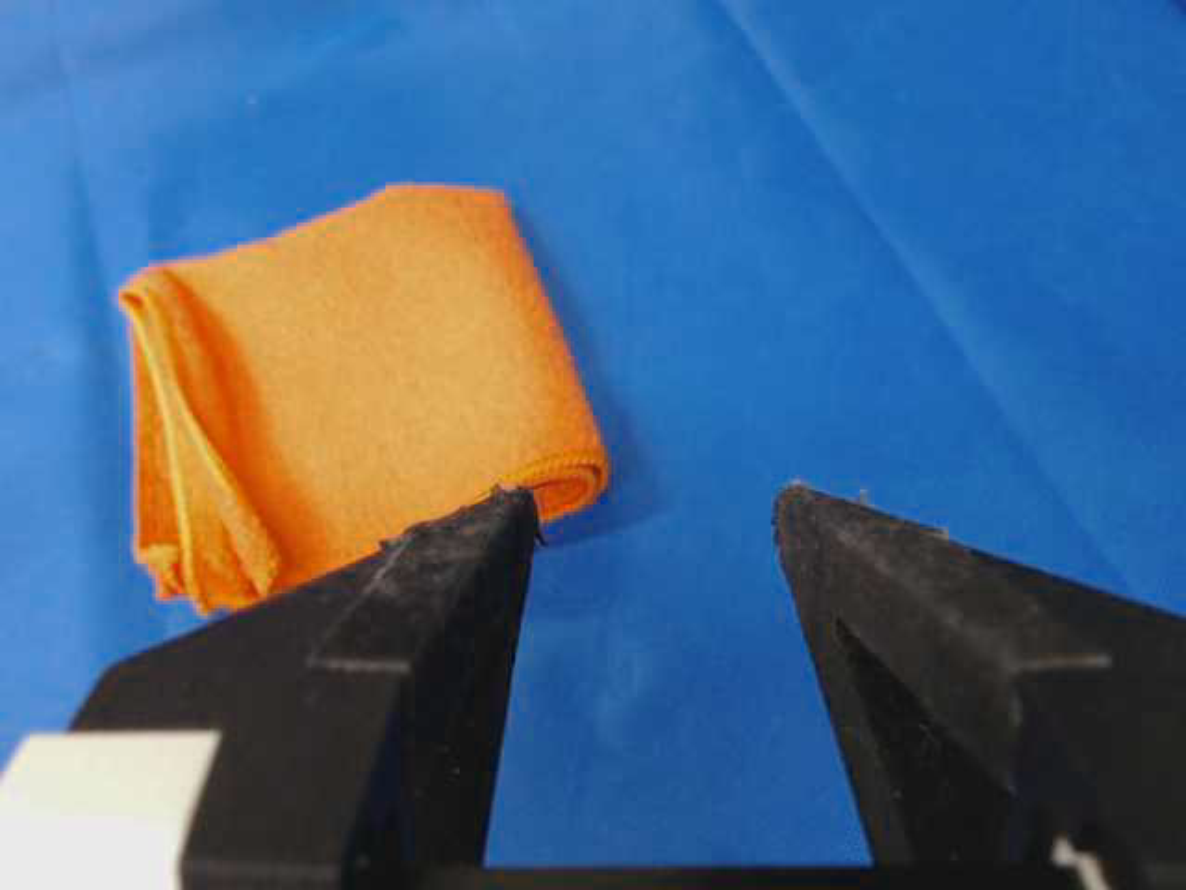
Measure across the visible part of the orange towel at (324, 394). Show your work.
True span ~ 13.7 cm
Edge pixels: (136, 447), (560, 328)
Span in the image = sqrt((560 - 136)**2 + (447 - 328)**2) = 440 px
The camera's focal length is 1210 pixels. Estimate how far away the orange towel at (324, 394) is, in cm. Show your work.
Depth = focal length * true span / span in the image = 1210 * 13.7 / 440 = 37.7 cm
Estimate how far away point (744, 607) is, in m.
0.338
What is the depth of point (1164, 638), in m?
0.092
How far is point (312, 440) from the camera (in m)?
0.366
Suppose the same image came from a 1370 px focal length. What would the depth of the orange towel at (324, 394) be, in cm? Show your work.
Depth = focal length * true span / span in the image = 1370 * 13.7 / 440 = 42.7 cm
